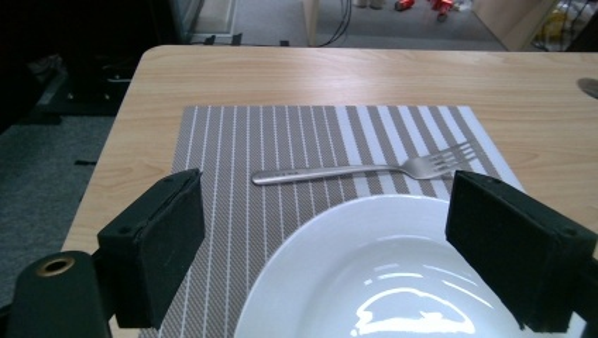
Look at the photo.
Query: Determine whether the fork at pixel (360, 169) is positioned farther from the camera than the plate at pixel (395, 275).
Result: yes
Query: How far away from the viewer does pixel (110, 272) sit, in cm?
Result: Roughly 6 cm from the viewpoint.
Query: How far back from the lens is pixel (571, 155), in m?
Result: Pixel (571, 155) sits about 0.30 m away.
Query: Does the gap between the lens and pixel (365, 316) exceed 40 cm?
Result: no
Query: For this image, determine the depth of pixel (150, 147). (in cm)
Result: 27 cm or so.
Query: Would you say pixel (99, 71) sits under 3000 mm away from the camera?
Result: yes
